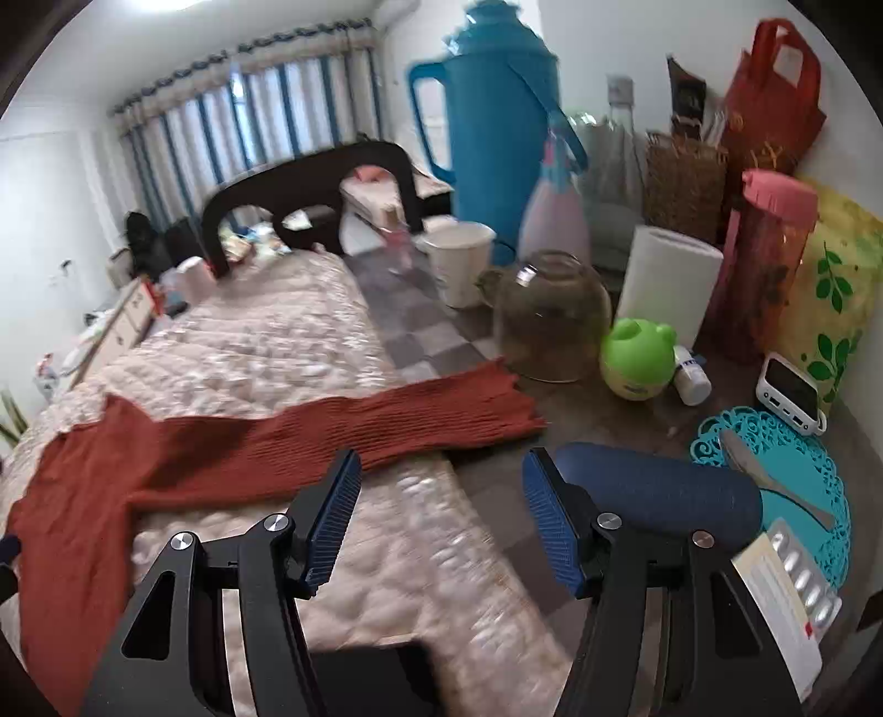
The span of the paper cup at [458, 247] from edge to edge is 6.0 centimetres.
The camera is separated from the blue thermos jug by 27.4 centimetres.
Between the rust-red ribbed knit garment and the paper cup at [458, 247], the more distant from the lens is the paper cup.
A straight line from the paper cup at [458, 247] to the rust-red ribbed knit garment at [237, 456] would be 26.3 centimetres long.
